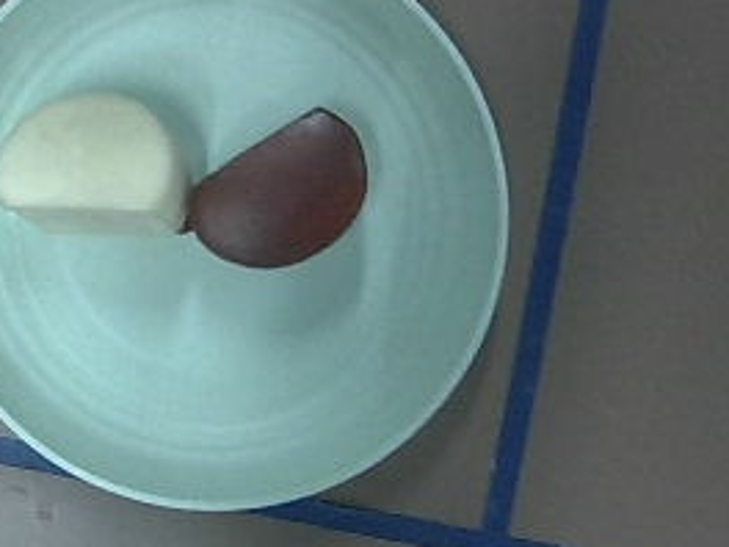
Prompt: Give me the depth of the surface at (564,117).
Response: I'd estimate 47.3 cm.

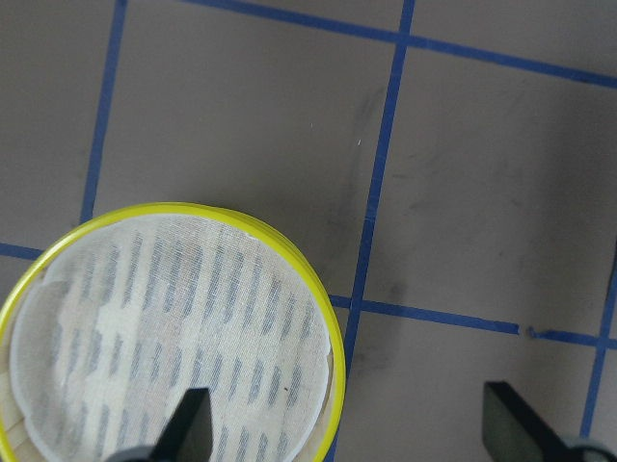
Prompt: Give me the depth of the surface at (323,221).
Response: I'd estimate 39.7 cm.

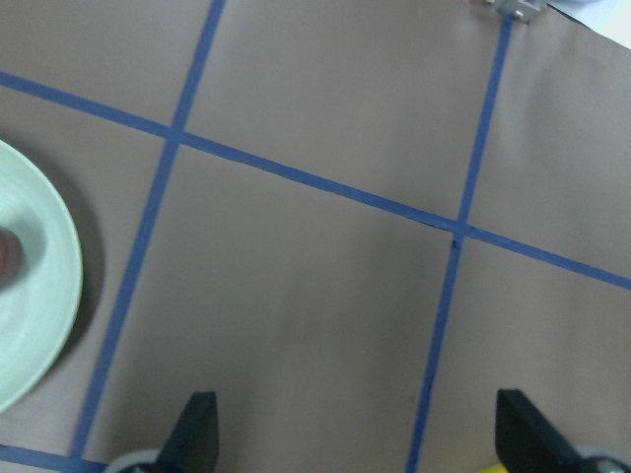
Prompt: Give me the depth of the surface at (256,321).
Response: I'd estimate 34.5 cm.

